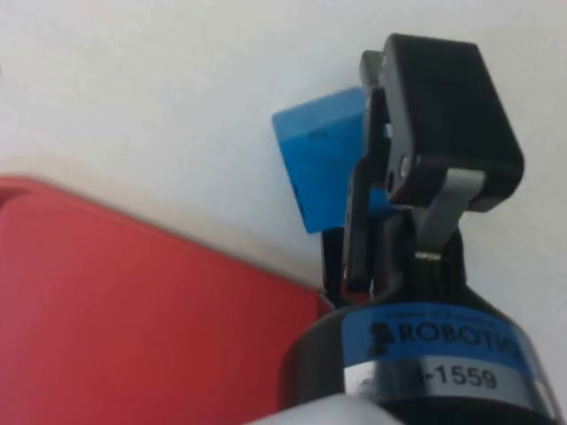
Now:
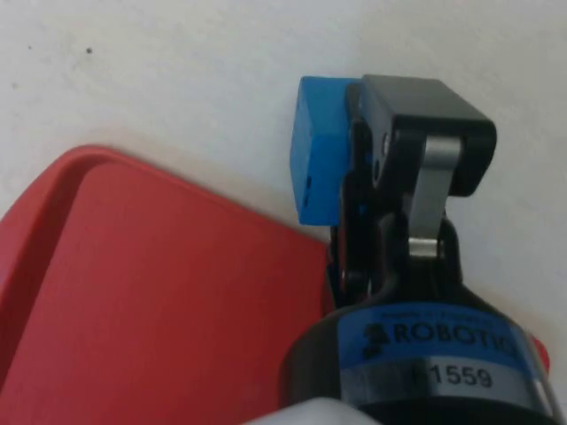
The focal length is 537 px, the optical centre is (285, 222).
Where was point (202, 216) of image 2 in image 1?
[140, 249]
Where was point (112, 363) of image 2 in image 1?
[50, 412]
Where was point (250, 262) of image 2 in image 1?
[198, 297]
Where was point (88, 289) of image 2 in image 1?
[16, 333]
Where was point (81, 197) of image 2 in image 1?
[0, 234]
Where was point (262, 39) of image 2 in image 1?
[196, 53]
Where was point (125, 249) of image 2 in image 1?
[55, 288]
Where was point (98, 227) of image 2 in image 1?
[23, 266]
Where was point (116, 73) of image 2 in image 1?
[31, 95]
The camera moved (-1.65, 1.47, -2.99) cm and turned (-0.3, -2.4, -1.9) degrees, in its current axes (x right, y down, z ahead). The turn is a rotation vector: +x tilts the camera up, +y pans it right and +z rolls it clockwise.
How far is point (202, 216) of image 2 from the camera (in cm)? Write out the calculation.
Match in image 1: (140, 249)
Lens distortion: small
Without the rotation = (140, 249) rotated by (0.3, 2.4, 1.9) degrees = (163, 242)
Disparity in x = 163 - 202 = -39 px
Pixels from centre = 163 - 285 = -122 px
Depth = (focal length * move right - pixels from centre * move ahead) / disparity = (537 * (-1.65) - (-122) * (-2.99)) / (-39) = (-886.05 - 364.78) / (-39) = -1250.83 / (-39) = 32.1 cm
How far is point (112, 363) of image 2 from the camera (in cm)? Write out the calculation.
Match in image 1: (50, 412)
Lens distortion: small
Without the rotation = (50, 412) rotated by (0.3, 2.4, 1.9) degrees = (71, 398)
Disparity in x = 71 - 112 = -41 px
Pixels from centre = 71 - 285 = -214 px
Depth = (focal length * move right - pixels from centre * move ahead) / disparity = (537 * (-1.65) - (-214) * (-2.99)) / (-41) = (-886.05 - 639.86) / (-41) = -1525.91 / (-41) = 37.2 cm
